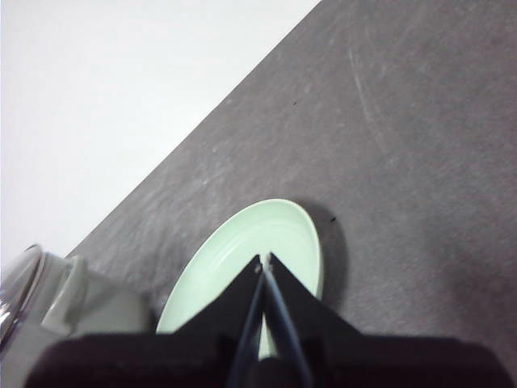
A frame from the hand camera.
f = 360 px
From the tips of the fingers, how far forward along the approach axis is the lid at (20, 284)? 0.169 m.
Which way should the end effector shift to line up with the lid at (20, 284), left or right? Left.
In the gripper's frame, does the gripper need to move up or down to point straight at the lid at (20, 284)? Down.
